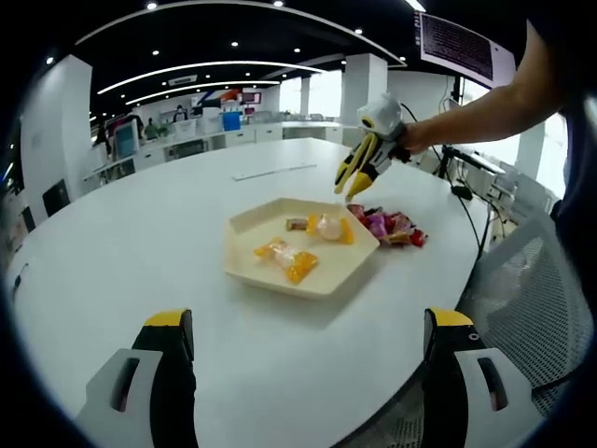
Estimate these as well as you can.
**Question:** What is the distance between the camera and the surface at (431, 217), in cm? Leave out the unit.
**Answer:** 39.8

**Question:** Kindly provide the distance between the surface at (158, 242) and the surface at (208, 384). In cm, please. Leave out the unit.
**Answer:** 27.0

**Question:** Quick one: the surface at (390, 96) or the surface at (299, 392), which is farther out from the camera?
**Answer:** surface at (390, 96)

